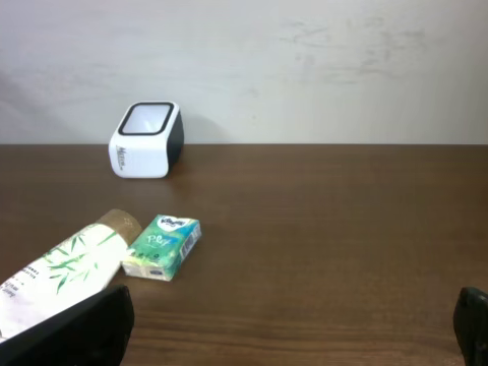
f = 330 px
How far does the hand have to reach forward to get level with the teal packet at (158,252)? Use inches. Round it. approximately 8 inches
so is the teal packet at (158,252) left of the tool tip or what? yep
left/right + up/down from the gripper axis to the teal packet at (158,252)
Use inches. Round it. left: 5 inches and down: 5 inches
